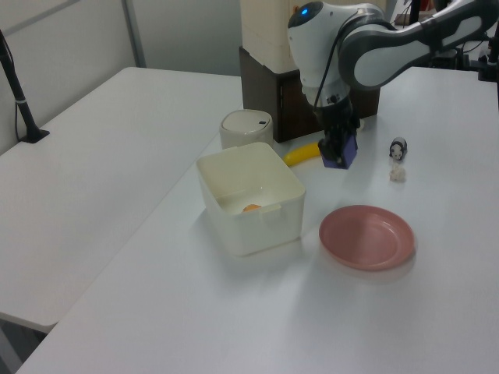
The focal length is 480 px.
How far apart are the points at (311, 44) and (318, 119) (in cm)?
18.3
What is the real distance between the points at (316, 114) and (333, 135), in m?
0.054
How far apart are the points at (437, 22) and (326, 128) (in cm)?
30.4
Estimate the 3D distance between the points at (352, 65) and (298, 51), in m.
0.121
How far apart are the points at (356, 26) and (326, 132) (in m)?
0.243
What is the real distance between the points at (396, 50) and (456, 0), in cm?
12.0
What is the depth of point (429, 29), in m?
0.742
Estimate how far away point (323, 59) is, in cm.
85.2
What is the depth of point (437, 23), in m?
0.739
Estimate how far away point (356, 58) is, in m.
0.763
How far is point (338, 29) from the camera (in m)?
0.840
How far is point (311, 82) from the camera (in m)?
0.891
